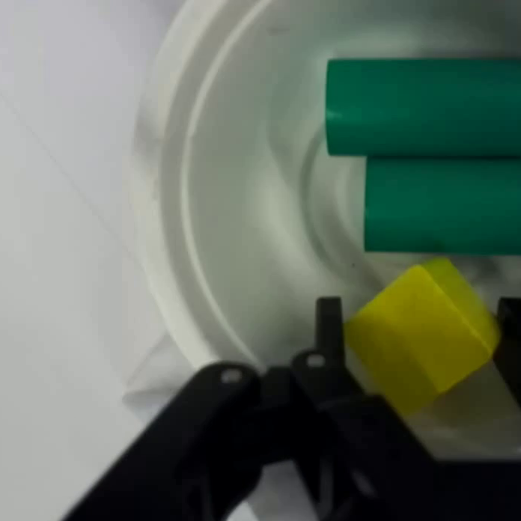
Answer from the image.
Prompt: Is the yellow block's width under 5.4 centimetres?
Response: yes

